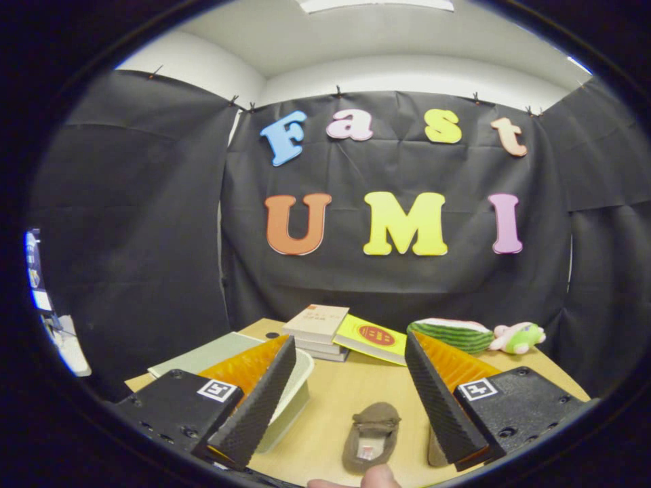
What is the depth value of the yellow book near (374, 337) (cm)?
Maybe 60.7 centimetres.
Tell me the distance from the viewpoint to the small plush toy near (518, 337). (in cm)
The camera is 42.4 centimetres from the small plush toy near (518, 337).
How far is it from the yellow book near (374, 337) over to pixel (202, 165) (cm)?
The distance is about 113.4 centimetres.
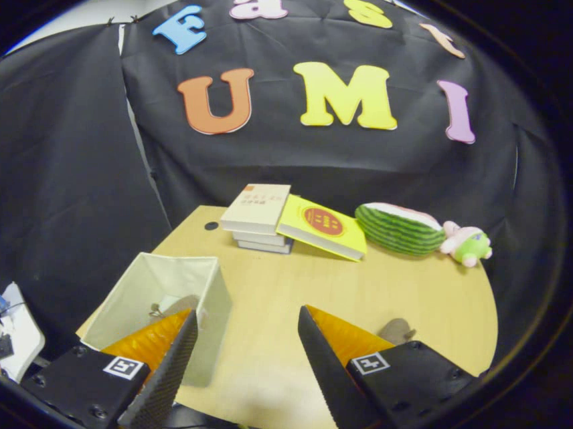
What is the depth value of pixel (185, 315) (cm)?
Maybe 11.8 centimetres.
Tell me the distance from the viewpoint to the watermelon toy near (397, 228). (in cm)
The camera is 56.4 centimetres from the watermelon toy near (397, 228).
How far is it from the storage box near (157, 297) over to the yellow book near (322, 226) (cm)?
The distance is about 48.6 centimetres.
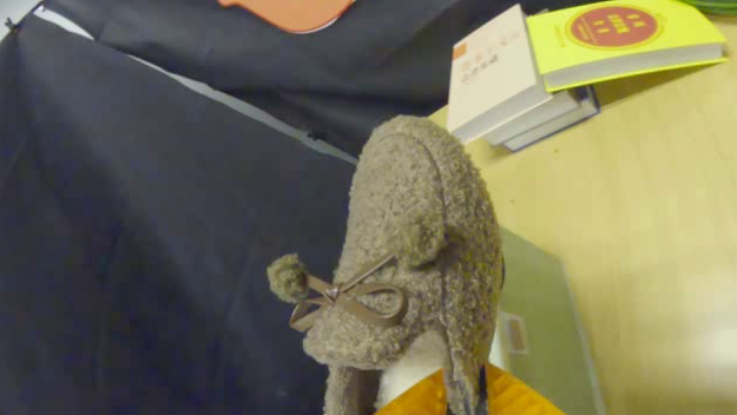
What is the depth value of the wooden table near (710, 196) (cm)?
Maybe 28.5 centimetres.
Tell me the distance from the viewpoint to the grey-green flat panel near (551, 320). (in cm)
The camera is 32.2 centimetres from the grey-green flat panel near (551, 320).
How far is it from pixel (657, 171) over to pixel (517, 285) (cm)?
The distance is about 25.7 centimetres.
